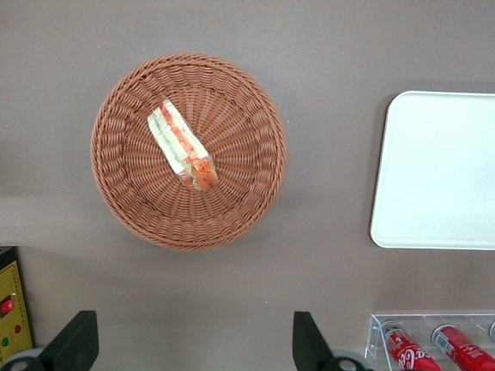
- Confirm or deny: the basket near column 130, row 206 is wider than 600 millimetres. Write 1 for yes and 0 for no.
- 0
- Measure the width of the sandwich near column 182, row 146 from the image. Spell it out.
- Fifty-one millimetres.
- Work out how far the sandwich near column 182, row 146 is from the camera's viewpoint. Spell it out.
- Four hundred forty millimetres.
